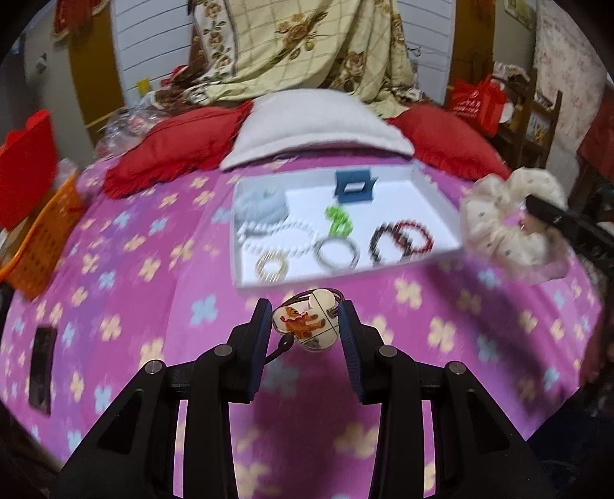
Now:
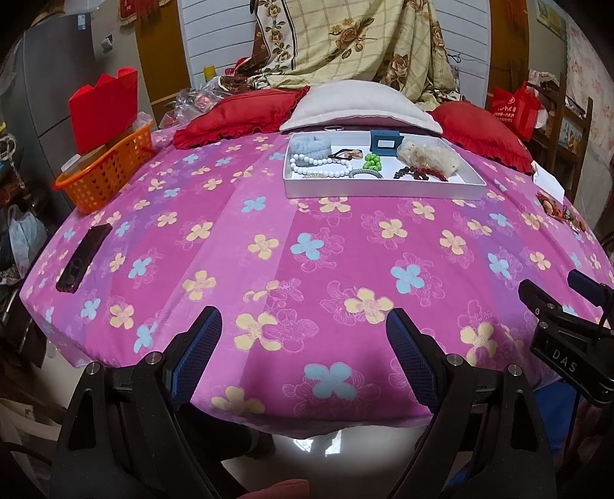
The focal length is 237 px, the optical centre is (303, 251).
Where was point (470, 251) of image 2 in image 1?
[460, 340]
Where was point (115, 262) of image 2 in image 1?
[75, 386]
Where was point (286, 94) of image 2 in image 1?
[227, 115]
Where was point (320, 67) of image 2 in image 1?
[265, 71]
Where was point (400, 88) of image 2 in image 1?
[354, 89]
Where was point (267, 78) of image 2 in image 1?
[205, 89]
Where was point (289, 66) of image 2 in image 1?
[229, 73]
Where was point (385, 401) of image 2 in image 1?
out of view
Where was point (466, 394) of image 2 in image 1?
on the gripper
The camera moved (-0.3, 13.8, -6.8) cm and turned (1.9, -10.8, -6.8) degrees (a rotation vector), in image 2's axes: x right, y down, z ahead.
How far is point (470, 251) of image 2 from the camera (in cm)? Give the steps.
Match in image 1: (460, 340)
Lens distortion: too large to triangulate
Depth by eye: about 24.9 cm
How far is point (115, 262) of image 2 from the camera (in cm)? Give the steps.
Match in image 1: (75, 386)
Lens distortion: too large to triangulate
Depth by eye: about 28.4 cm
